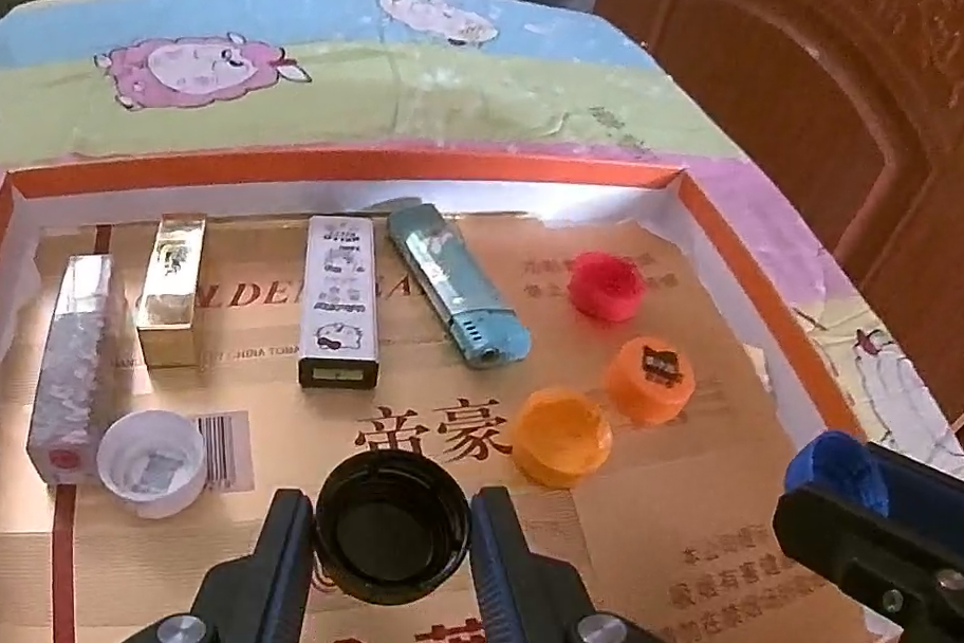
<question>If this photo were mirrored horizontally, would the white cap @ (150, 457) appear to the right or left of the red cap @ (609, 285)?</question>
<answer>Right</answer>
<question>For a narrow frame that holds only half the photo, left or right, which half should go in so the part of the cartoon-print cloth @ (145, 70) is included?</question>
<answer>Left</answer>
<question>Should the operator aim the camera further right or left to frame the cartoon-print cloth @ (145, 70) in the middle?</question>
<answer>Left</answer>
